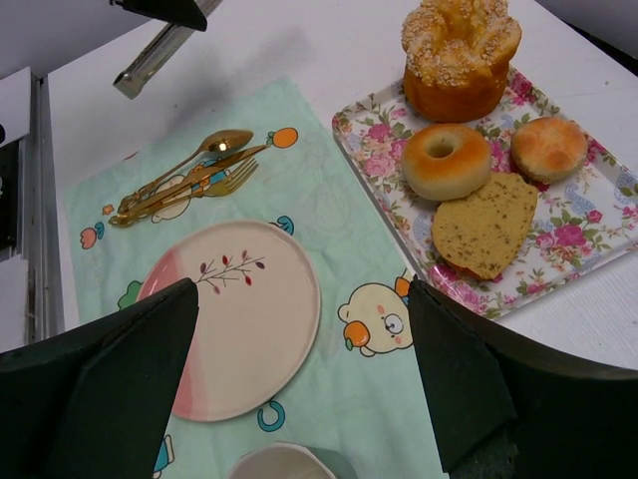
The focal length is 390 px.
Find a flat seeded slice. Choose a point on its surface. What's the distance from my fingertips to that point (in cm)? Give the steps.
Where the fingertips would meet: pixel (302, 289), depth ≈ 14.9 cm
Flat seeded slice: pixel (485, 228), depth ≈ 35.3 cm
Ahead = object depth − fingertip depth = 35.3 − 14.9 = 20.4 cm
Right of the fingertips ≈ 15.7 cm
Down from the fingertips ≈ -3.2 cm
Distance = √(ahead² + right² + down²) = √(20.4² + 15.7² + (-3.2)²) = 25.9 cm
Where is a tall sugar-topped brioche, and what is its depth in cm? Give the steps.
Location: (461, 56)
Opposite edges: (406, 61), (509, 61)
Apparent span = 509 − 406 = 103 px
True span ≈ 9.9 cm
Distance = focal length × true span ÷ apparent span = 390 × 9.9 ÷ 103 = 37.5 cm
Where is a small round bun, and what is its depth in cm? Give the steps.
Location: (548, 148)
Opposite edges: (518, 167), (580, 130)
Apparent span = √((580 − 518)² + (167 − 130)²) = 72 px
True span ≈ 6.4 cm
Distance = focal length × true span ÷ apparent span = 390 × 6.4 ÷ 72 = 34.7 cm
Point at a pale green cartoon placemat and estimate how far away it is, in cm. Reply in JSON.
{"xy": [330, 230], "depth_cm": 42.1}
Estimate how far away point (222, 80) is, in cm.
57.5
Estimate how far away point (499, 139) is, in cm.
41.7
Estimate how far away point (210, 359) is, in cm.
38.5
